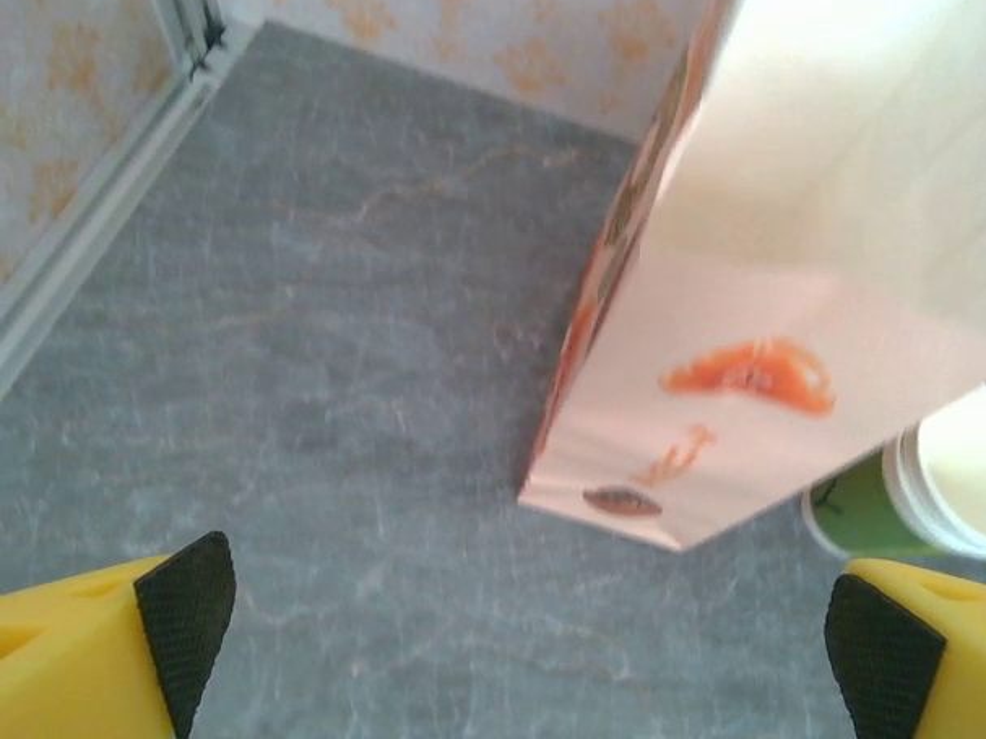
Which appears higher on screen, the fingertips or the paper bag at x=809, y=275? the paper bag at x=809, y=275
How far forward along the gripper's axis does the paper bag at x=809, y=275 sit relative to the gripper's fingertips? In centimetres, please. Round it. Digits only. 9
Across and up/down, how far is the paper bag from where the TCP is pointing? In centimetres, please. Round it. right: 8, up: 2
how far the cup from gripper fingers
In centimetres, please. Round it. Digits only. 34
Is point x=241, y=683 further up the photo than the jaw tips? no
